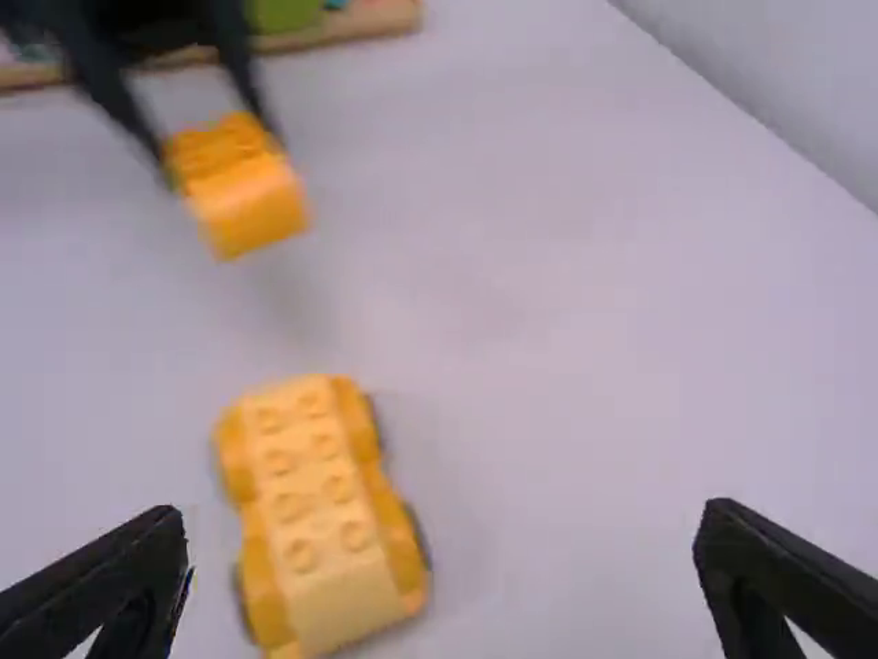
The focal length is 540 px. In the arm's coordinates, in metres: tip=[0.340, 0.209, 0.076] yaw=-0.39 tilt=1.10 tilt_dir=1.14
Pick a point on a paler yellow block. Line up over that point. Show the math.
Paler yellow block: at (239, 184)
Spot straight below the gripper: (417, 634)
Gap right in the picture ≈ -0.064 m
Gap up in the picture ≈ 0.114 m
Picture right, in the arm's axes = (cos(yaw), sin(yaw)) = (cos(-0.39), sin(-0.39)) = (0.925, -0.380)
Picture up, in the arm's axes = (-sin(yaw), cos(yaw)) = (0.380, 0.925)
Move = gap right · picture right + gap up · picture up = -0.064 · (0.925, -0.380) + 0.114 · (0.380, 0.925) = (-0.016, 0.130) m
New position = tip + move = (0.340, 0.209) + (-0.016, 0.130) = (0.324, 0.339) m
Length of the move = √((-0.016)² + 0.130²) = 0.131 m
Already lined up (within 0.02 m)? 0.131 ≥ 0.02, so no
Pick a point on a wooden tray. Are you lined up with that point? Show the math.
Wooden tray: at (366, 19)
Spot straight below the gripper: (417, 634)
Gap right in the picture ≈ -0.052 m
Gap up in the picture ≈ 0.429 m
Picture right, in the arm's axes = (cos(yaw), sin(yaw)) = (cos(-0.39), sin(-0.39)) = (0.925, -0.380)
Picture up, in the arm's axes = (-sin(yaw), cos(yaw)) = (0.380, 0.925)
Move = gap right · picture right + gap up · picture up = -0.052 · (0.925, -0.380) + 0.429 · (0.380, 0.925) = (0.115, 0.417) m
New position = tip + move = (0.340, 0.209) + (0.115, 0.417) = (0.455, 0.626) m
Length of the move = √(0.115² + 0.417²) = 0.433 m
Lined up (within 0.02 m)? 0.433 ≥ 0.02, so no
